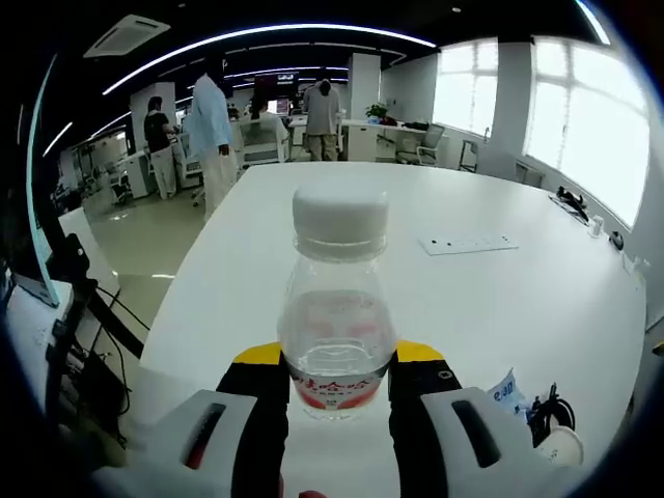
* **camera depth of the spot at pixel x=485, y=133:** 245.6 centimeters
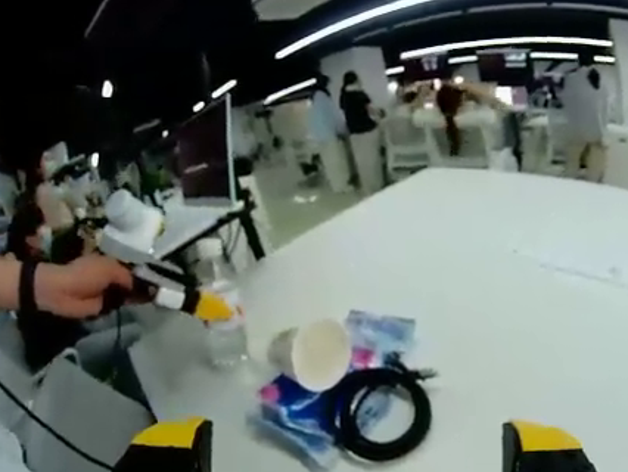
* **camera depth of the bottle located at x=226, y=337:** 38.3 centimeters
